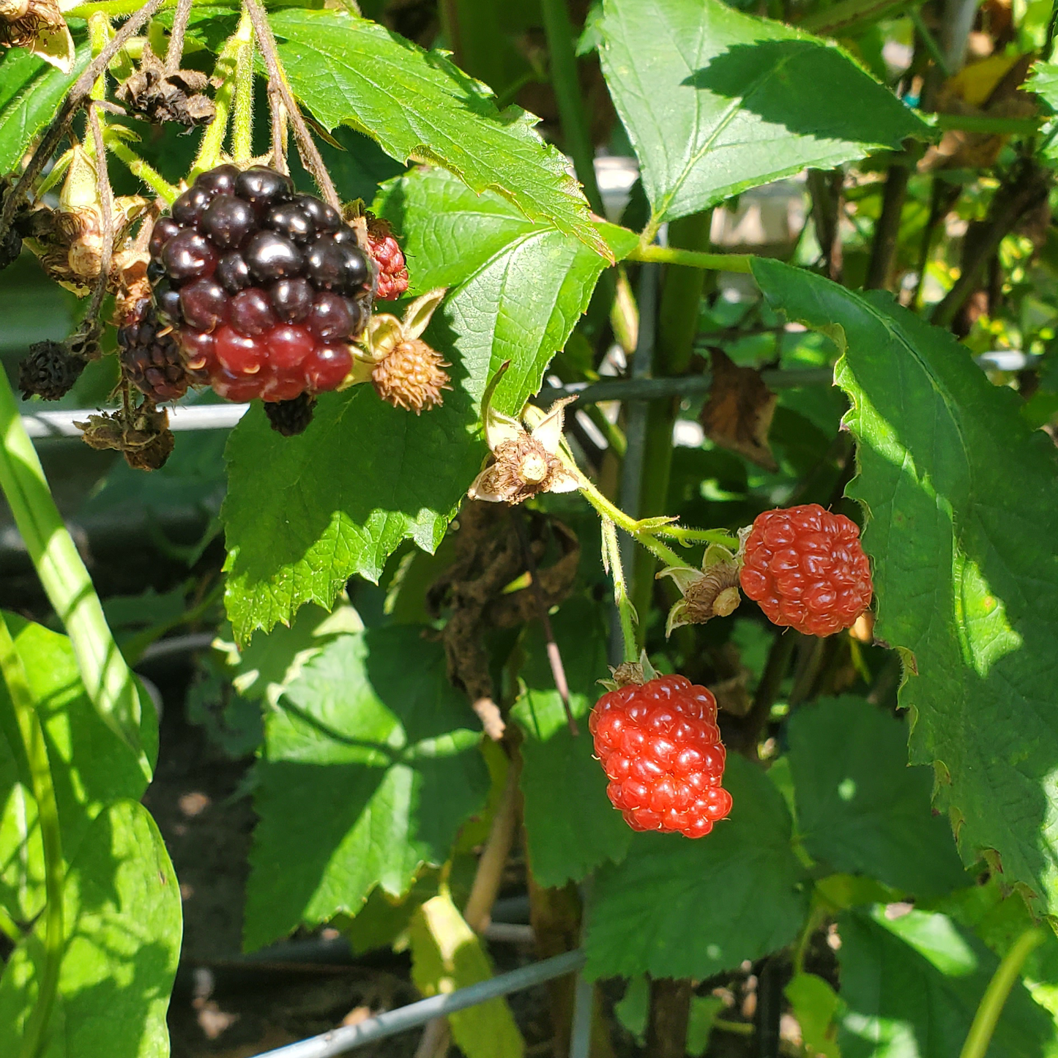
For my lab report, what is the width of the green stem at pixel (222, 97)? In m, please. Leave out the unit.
0.002
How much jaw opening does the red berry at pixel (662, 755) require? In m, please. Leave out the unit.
0.014
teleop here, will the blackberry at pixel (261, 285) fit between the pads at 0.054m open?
yes
